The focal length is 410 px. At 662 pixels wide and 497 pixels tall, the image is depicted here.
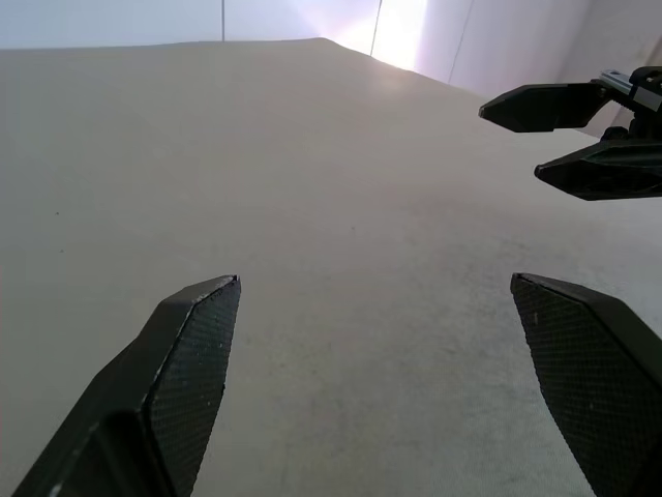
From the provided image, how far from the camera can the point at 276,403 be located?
166mm

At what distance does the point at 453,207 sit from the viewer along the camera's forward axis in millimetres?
316

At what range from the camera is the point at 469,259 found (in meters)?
0.264

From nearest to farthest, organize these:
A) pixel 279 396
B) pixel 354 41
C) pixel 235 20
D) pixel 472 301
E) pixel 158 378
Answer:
pixel 158 378 < pixel 279 396 < pixel 472 301 < pixel 235 20 < pixel 354 41

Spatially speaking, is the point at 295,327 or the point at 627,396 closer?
the point at 627,396

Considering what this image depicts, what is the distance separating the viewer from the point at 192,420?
0.072 meters

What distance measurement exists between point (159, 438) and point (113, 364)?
14mm

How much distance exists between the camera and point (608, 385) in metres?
0.067

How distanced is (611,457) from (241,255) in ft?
0.648

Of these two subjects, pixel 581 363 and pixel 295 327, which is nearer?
pixel 581 363

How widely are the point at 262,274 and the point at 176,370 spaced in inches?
6.28

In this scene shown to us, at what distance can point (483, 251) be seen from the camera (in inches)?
10.79

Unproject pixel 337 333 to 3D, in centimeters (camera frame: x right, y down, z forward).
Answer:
(0.2, 3.9, 20.0)

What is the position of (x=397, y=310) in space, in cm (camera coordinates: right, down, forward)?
(3.4, 3.0, 21.8)

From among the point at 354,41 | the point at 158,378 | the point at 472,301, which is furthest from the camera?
the point at 354,41

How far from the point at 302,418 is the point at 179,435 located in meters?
0.104

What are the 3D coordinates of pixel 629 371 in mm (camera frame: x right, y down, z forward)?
(46, 18, 63)

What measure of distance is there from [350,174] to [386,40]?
26.06 inches

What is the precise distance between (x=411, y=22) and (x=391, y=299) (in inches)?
33.03

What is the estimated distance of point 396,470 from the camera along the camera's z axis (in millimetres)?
153

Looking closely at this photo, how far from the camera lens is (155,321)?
2.82 inches

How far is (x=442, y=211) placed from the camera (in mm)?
309

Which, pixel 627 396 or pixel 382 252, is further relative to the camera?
pixel 382 252
